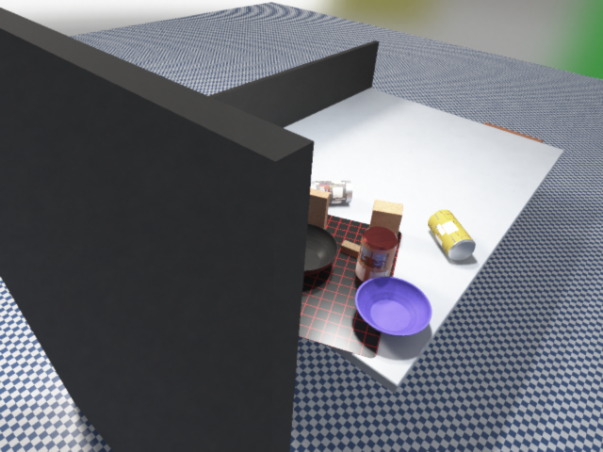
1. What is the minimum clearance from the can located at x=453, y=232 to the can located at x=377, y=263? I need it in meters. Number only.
0.149
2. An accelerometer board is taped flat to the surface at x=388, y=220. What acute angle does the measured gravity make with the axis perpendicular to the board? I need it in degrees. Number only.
90
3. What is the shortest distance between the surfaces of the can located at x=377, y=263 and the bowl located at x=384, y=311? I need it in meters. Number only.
0.011
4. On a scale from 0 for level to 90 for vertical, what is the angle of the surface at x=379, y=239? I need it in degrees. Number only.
0
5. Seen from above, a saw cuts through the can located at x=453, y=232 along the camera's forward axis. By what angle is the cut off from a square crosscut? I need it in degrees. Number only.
79
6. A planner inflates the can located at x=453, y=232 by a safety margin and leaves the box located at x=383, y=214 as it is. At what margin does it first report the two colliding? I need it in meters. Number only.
0.072
